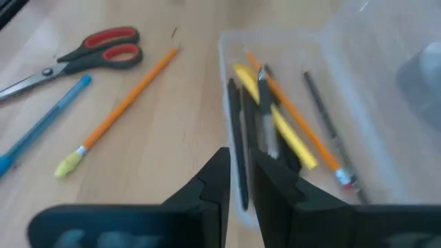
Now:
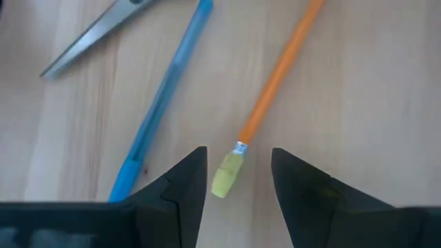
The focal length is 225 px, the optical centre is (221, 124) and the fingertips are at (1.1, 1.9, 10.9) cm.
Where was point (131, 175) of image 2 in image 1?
[3, 168]
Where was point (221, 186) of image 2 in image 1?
[61, 170]
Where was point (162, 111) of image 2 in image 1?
[41, 131]
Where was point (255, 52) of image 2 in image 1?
[109, 103]
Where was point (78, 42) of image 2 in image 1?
[4, 90]
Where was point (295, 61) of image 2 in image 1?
[130, 107]
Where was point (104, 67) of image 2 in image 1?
[13, 110]
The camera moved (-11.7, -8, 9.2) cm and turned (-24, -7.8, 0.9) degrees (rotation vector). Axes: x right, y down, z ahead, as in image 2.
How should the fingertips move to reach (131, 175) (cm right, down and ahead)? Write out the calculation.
Match in image 1: (3, 168)
Lens distortion: small
Corrected for the turn = (3, 168) rotated by (24, 7.8, -0.9) degrees = (55, 75)
Shift in y = 75 - 175 = -100 px
Pixels from centre = 75 - 124 = -49 px
Depth = (focal length · move down - pixels from centre · move ahead) / shift = (225 · (-8) - (-49) · 9.2) / (-100) = (-1800 - (-450.8)) / (-100) = -1349.2 / (-100) = 13.5 cm
Right of the camera = (x - centre x) · depth / focal length = (131 - 221) · 13.5 / 225 = -5.4 cm
Down from the camera = (y - centre y) · depth / focal length = (175 - 124) · 13.5 / 225 = 3.1 cm
Offset = (right, down, depth) - fingertips = (-5.4, 3.1, 13.5) - (1.1, 1.9, 10.9) = (-6.5, 1.2, 2.6) cm
Between the fingers? no
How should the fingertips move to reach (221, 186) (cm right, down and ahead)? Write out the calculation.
Match in image 1: (61, 170)
Lens distortion: small
Corrected for the turn = (61, 170) rotated by (24, 7.8, -0.9) degrees = (103, 76)
Shift in x = 103 - 221 = -118 px
Pixels from centre = 103 - 221 = -118 px
Depth = (focal length · move right - pixels from centre · move ahead) / shift = (225 · (-11.7) - (-118) · 9.2) / (-118) = (-2632.5 - (-1085.6)) / (-118) = -1546.9 / (-118) = 13.1 cm
Right of the camera = (x - centre x) · depth / focal length = (221 - 221) · 13.1 / 225 = 0.0 cm
Down from the camera = (y - centre y) · depth / focal length = (186 - 124) · 13.1 / 225 = 3.6 cm
Offset = (right, down, depth) - fingertips = (0.0, 3.6, 13.1) - (1.1, 1.9, 10.9) = (-1.1, 1.7, 2.2) cm
Between the fingers? no
